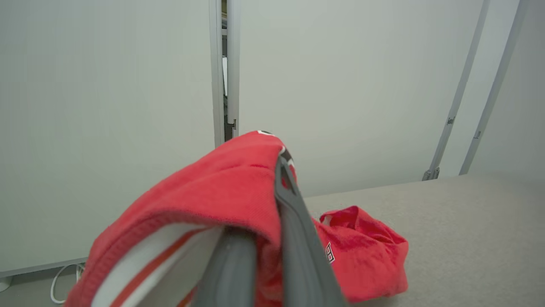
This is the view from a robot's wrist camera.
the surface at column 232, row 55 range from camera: 570 mm.
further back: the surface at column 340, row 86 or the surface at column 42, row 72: The surface at column 340, row 86.
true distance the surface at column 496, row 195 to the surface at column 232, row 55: 850 mm.
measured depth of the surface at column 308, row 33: 606 mm.
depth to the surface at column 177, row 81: 548 mm.
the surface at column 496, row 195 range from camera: 563 mm.
